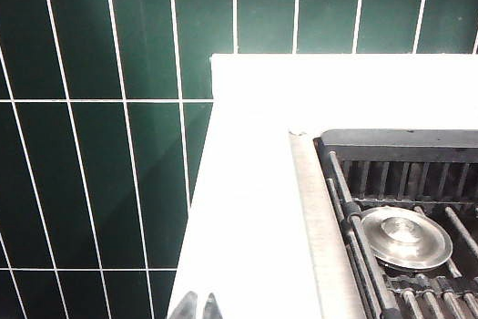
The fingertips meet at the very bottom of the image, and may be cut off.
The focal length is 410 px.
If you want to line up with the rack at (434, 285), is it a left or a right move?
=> right
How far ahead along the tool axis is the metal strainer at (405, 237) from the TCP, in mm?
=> approx. 222mm
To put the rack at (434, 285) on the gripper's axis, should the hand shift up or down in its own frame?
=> down
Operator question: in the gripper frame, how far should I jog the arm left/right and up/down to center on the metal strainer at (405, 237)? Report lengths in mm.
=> right: 155mm / down: 177mm
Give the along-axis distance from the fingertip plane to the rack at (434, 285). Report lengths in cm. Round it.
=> approx. 18cm
